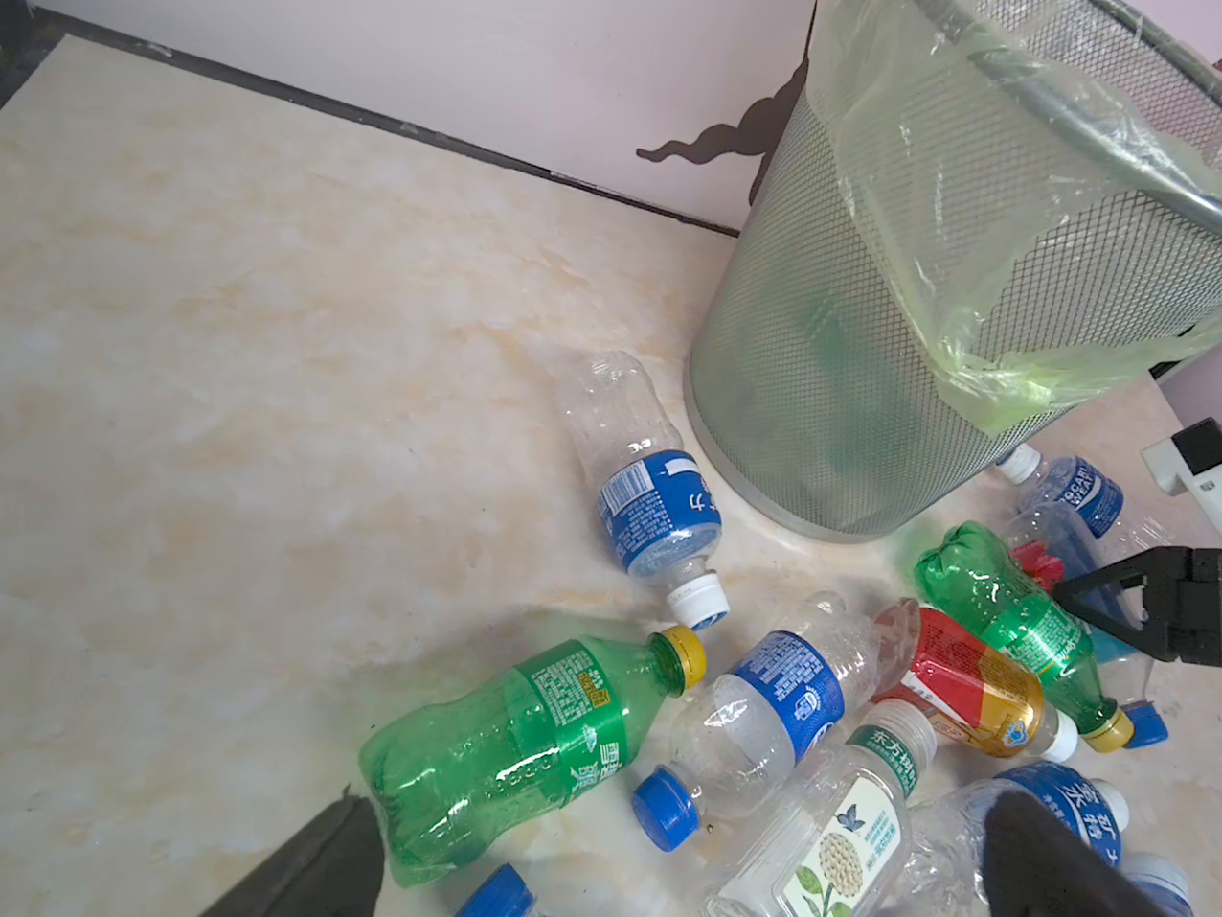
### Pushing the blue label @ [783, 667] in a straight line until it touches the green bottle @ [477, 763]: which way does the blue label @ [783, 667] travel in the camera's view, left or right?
Left

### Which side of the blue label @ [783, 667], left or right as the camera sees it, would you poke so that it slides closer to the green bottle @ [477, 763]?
Right

